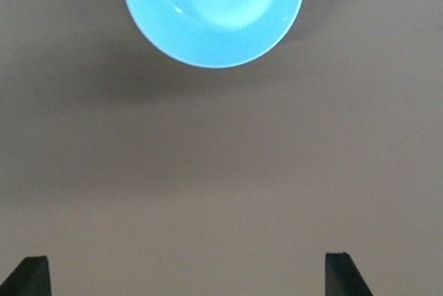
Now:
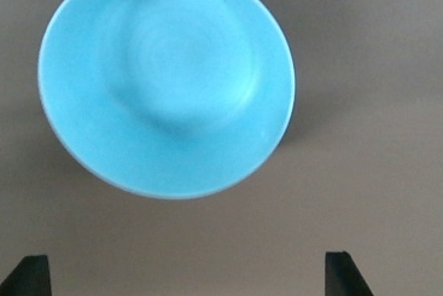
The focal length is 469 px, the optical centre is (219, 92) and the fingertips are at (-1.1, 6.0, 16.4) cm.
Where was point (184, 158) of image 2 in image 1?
[218, 41]
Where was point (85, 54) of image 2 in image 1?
out of view
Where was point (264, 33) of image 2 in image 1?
out of view
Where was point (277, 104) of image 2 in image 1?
[290, 2]
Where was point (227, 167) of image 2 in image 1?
[250, 47]
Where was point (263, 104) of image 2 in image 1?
[280, 3]
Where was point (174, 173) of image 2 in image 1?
[210, 49]
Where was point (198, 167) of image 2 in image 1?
[229, 45]
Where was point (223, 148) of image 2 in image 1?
[248, 34]
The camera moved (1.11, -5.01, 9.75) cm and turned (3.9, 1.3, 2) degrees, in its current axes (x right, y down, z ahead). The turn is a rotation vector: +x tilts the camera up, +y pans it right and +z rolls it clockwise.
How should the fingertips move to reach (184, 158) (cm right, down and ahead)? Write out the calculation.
In image 1: (218, 41)
Lens distortion: small
Without the rotation = (218, 41) rotated by (-3.9, -1.3, -2) degrees = (206, 73)
Disparity in y = 73 - 158 = -85 px
Pixels from centre = 73 - 92 = -19 px
Depth = (focal length · move down - pixels from centre · move ahead) / disparity = (469 · (-5.01) - (-19) · 9.75) / (-85) = (-2349.69 - (-185.25)) / (-85) = -2164.44 / (-85) = 25.5 cm
Right of the camera = (x - centre x) · depth / focal length = (184 - 219) · 25.5 / 469 = -1.9 cm
Down from the camera = (y - centre y) · depth / focal length = (158 - 92) · 25.5 / 469 = 3.6 cm
Offset = (right, down, depth) - fingertips = (-1.9, 3.6, 25.5) - (-1.1, 6.0, 16.4) = (-0.8, -2.4, 9.1) cm
Between the fingers? no
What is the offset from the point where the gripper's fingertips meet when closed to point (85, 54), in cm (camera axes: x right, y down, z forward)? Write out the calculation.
In image 1: out of view, so can't triangulate
Depth by eye ≈ 25.2 cm
Right of the camera = (x - centre x) · depth / focal length = (85 - 219) · 25.2 / 469 = -7.2 cm
Down from the camera = (y - centre y) · depth / focal length = (54 - 92) · 25.2 / 469 = -2.0 cm
Offset = (right, down, depth) - fingertips = (-7.2, -2.0, 25.2) - (-1.1, 6.0, 16.4) = (-6.1, -8.0, 8.8) cm
Between the fingers? no
